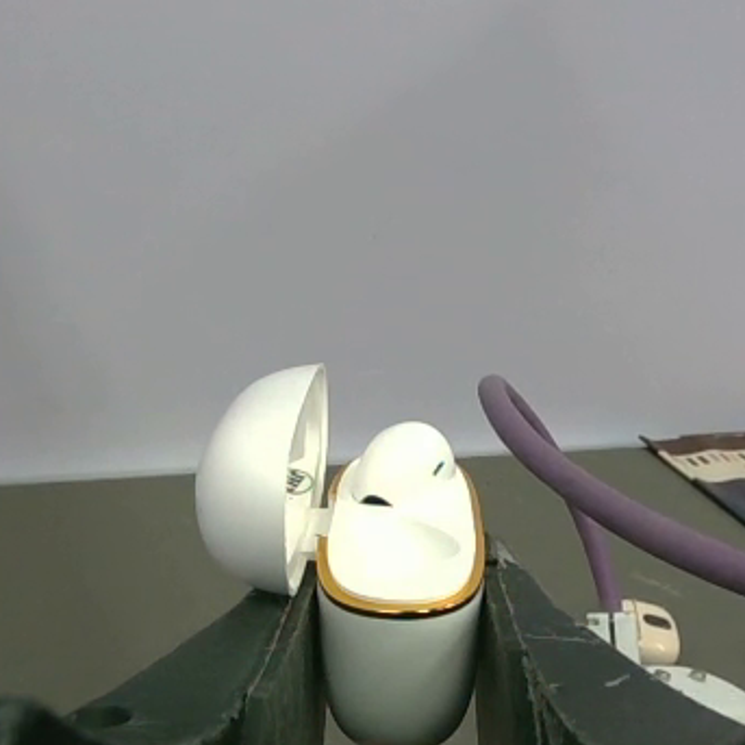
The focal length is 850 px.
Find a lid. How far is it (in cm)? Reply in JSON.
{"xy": [261, 470], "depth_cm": 10.9}
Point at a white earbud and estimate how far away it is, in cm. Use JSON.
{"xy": [407, 459], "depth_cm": 13.3}
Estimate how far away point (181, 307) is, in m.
0.637
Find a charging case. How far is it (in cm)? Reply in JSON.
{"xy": [400, 567], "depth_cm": 11.1}
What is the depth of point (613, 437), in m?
0.870
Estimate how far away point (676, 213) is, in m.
0.772
